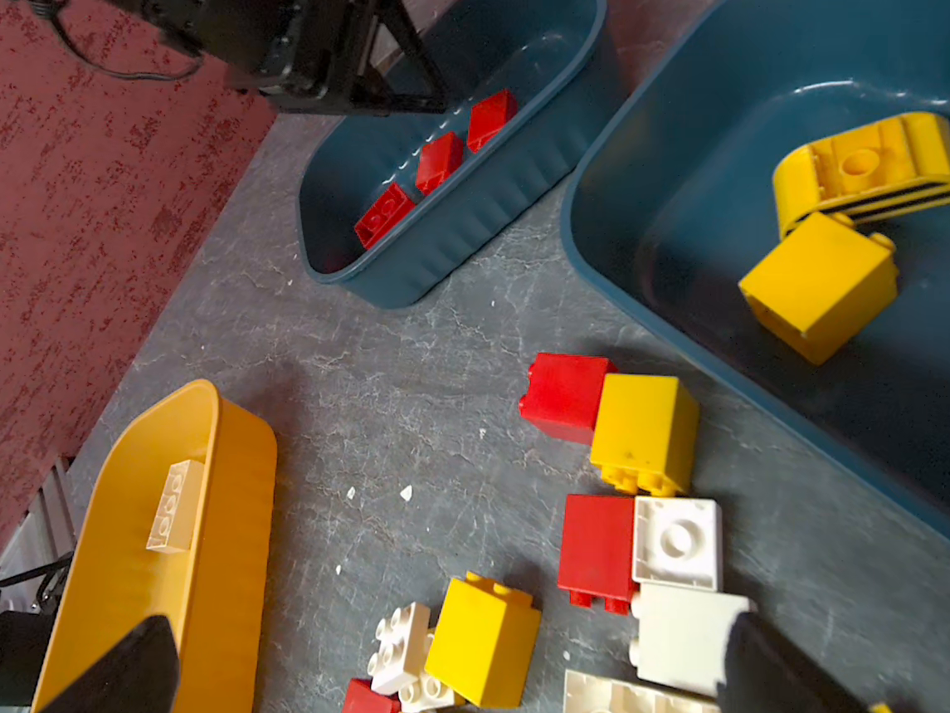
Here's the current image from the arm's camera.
would 28 cm of forward travel leave the gripper short of the yellow brick at (645, 432) -> Nope.
With respect to the gripper, is the yellow brick at (645, 432) located on the left or on the right? -> Right.
